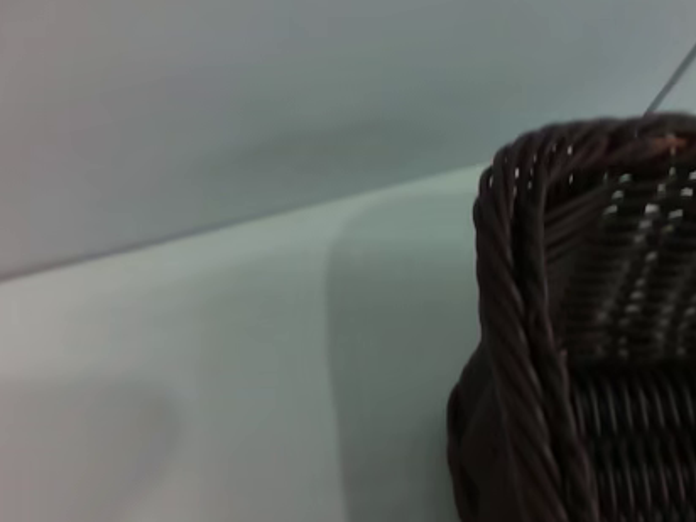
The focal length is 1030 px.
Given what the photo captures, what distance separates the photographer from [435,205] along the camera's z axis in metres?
0.423

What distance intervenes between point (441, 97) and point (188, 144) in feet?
0.305

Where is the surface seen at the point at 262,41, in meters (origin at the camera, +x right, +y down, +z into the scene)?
(-0.024, -0.062, 0.291)

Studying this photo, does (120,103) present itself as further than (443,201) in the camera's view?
No

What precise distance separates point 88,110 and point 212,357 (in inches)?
4.62

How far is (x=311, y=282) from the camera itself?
40.0cm

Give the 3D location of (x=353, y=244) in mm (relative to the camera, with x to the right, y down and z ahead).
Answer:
(2, -7, 411)

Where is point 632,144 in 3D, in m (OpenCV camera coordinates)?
(0.084, -0.034, 0.301)

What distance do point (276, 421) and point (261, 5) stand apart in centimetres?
15.8

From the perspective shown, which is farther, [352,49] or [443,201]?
[443,201]

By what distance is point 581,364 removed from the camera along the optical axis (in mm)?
392

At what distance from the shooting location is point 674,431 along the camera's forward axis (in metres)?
0.386

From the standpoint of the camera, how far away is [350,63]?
31.8 cm

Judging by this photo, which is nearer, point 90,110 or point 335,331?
point 90,110

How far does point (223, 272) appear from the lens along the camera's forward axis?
0.393 m

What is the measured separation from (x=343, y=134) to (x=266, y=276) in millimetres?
68

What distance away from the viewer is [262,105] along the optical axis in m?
0.323

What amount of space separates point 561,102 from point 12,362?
22.6 cm

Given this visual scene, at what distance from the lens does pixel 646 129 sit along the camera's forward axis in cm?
30.4

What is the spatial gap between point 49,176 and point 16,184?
10mm

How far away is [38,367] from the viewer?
362 millimetres
